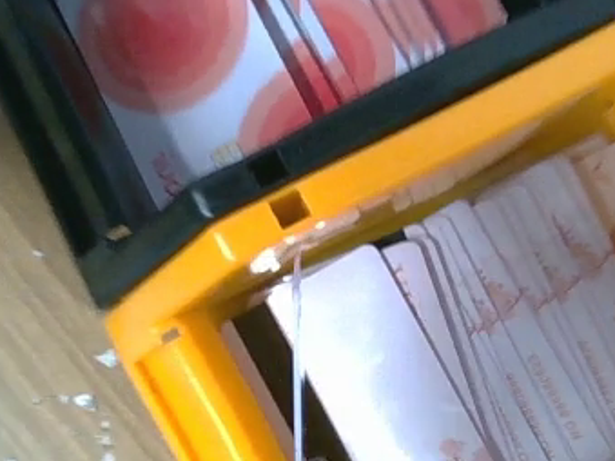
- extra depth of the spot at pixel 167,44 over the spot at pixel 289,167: 64 mm
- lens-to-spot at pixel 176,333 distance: 178 mm
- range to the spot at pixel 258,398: 197 mm
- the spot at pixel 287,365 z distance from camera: 210 mm
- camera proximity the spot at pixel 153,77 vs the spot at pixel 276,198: the spot at pixel 276,198
